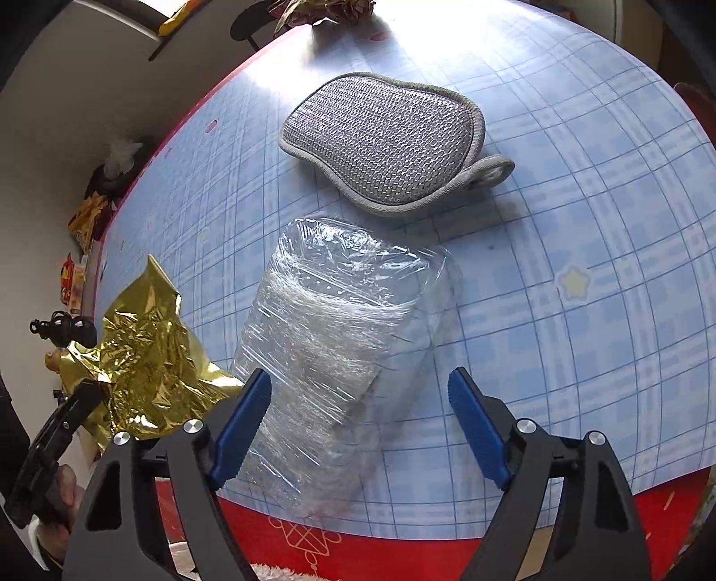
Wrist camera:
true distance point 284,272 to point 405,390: 90 millimetres.
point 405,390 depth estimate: 131 millimetres.
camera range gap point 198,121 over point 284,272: 202 millimetres.
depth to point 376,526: 123 millimetres.
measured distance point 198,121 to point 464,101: 458 millimetres.
